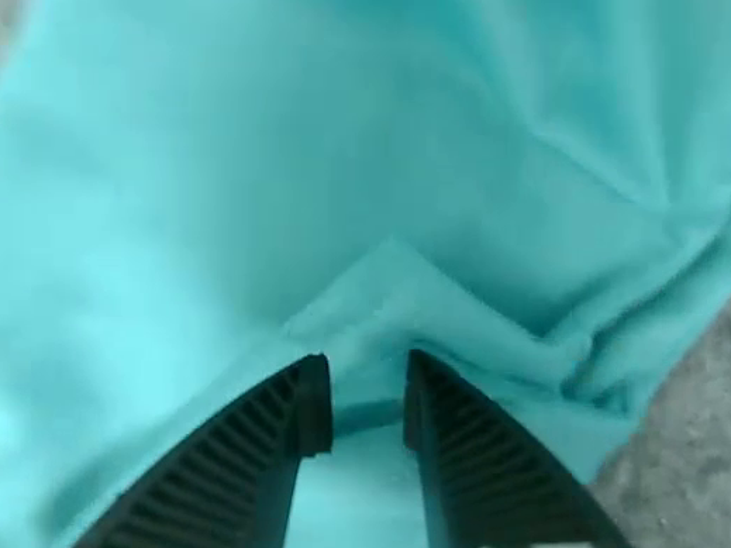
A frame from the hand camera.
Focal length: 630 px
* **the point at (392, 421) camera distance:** 13.4 centimetres
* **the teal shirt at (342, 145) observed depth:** 12.9 centimetres
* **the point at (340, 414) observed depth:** 13.3 centimetres
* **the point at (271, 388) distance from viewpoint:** 11.5 centimetres
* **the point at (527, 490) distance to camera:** 8.9 centimetres
